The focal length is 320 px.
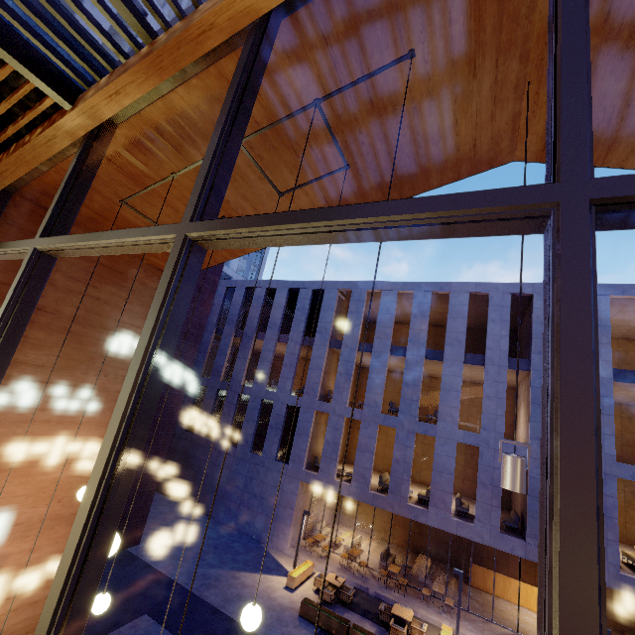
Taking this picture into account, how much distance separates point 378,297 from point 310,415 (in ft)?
29.1

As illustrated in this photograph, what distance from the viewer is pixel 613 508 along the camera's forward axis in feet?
41.8

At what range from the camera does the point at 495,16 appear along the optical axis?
286cm

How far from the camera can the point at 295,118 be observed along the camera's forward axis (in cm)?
362

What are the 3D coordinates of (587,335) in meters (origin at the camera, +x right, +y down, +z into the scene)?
(0.83, 0.06, 0.97)

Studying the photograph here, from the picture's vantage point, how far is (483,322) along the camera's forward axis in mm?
22047

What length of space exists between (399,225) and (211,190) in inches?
54.0

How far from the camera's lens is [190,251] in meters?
2.04

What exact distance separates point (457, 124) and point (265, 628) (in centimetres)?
1609

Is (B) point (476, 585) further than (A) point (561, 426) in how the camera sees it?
Yes

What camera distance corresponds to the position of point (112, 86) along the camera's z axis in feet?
9.56

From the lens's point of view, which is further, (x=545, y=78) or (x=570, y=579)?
(x=545, y=78)

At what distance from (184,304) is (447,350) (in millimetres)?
17316

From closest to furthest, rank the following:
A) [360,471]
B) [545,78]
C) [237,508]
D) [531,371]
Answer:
[545,78], [531,371], [360,471], [237,508]

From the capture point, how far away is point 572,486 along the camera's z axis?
0.88 metres

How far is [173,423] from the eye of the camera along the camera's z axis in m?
16.6

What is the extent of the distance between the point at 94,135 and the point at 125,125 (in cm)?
40

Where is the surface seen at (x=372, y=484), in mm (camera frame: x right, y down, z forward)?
(3200, 9717, 18453)

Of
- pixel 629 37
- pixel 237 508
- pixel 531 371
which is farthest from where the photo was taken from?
pixel 237 508

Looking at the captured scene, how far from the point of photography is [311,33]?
9.46 ft

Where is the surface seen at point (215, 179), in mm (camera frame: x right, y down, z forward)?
(-699, -951, 2182)

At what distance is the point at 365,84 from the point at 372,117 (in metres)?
0.39
